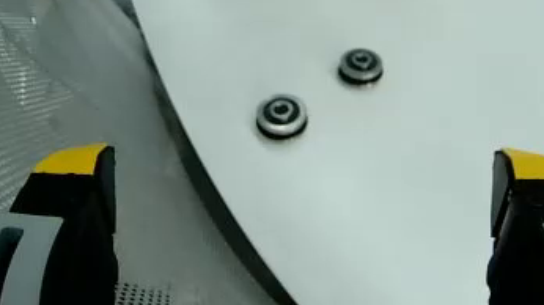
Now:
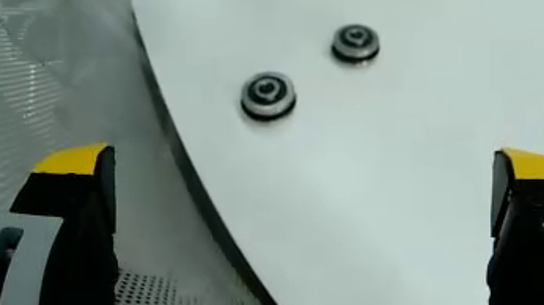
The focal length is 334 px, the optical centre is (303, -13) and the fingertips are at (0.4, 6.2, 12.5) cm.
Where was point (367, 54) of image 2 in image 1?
[371, 76]
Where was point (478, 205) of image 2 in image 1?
[477, 212]
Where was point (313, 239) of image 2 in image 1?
[328, 249]
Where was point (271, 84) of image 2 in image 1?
[285, 105]
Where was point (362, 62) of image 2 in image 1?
[367, 84]
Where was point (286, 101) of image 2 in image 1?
[299, 121]
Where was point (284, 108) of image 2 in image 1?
[297, 128]
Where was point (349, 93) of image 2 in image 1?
[357, 114]
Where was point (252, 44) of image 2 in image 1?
[259, 66]
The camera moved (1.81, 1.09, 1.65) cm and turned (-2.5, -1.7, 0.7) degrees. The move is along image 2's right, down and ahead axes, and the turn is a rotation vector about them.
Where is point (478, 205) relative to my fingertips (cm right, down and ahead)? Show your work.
In image 1: (477, 212)
Lens distortion: too large to triangulate
Depth ≈ 16.5 cm
Right of the camera ≈ 11.7 cm
Down from the camera ≈ 14.5 cm
Offset = (right, down, depth) - fingertips = (11.7, 14.5, 16.5) - (0.4, 6.2, 12.5) = (11.3, 8.3, 4.0) cm
Would the fingertips close on that exact spot? no
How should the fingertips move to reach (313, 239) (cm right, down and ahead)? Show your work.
In image 1: (328, 249)
Lens distortion: too large to triangulate
Depth ≈ 15.9 cm
Right of the camera ≈ 0.6 cm
Down from the camera ≈ 15.1 cm
Offset = (right, down, depth) - fingertips = (0.6, 15.1, 15.9) - (0.4, 6.2, 12.5) = (0.2, 8.9, 3.4) cm
Would the fingertips close on that exact spot? no
